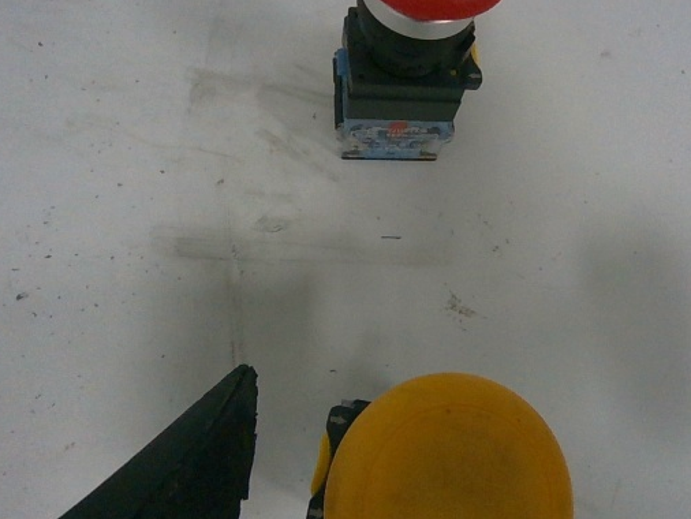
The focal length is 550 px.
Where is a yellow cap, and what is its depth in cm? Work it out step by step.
Pixel: (449, 475)
Edge pixels: (331, 469), (566, 469)
Size in the image = 566 − 331 = 235 px
Physical size ≈ 3.6 cm
Distance = focal length × physical size ÷ size in the image = 550 × 3.6 ÷ 235 = 8.4 cm
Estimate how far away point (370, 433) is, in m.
0.080
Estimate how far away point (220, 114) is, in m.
0.174
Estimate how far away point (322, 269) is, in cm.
16.3
